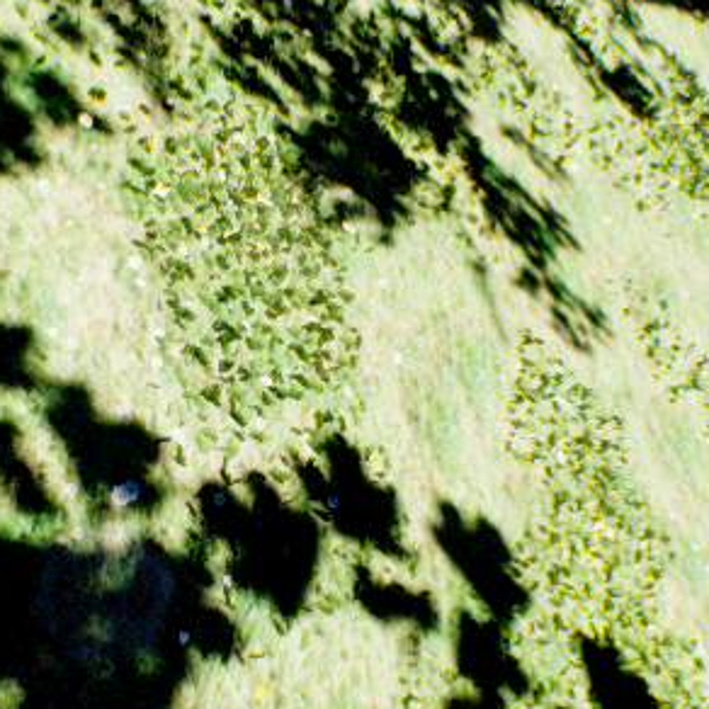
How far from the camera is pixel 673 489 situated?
759 cm

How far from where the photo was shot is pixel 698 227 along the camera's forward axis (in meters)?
11.0

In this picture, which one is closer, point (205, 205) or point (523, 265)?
point (205, 205)

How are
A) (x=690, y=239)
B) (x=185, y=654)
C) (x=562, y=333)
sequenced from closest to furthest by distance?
1. (x=185, y=654)
2. (x=562, y=333)
3. (x=690, y=239)

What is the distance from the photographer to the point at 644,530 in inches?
272

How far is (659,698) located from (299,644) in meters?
3.40

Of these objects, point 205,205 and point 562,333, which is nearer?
point 205,205

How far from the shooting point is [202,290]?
4.47 m

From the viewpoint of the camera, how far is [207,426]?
4.17 meters

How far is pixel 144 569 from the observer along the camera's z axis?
356cm

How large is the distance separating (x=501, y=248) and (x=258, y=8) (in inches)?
114

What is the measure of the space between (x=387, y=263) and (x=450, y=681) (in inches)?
115

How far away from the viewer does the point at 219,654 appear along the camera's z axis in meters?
3.67

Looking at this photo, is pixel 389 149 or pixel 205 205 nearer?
pixel 205 205

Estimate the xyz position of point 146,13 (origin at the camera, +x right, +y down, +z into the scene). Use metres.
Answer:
(-1.43, -2.31, 5.21)

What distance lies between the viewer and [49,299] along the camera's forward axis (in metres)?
3.78

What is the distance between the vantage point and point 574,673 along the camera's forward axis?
5.51 metres

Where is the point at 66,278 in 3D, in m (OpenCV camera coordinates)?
(-1.52, -0.40, 3.91)

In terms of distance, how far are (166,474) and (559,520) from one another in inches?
131

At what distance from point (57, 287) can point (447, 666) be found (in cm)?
315

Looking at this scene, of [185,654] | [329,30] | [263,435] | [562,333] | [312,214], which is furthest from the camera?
[562,333]

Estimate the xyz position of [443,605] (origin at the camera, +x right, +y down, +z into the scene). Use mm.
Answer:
(515, 1559, 4890)

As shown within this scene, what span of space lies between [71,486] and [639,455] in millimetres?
5516
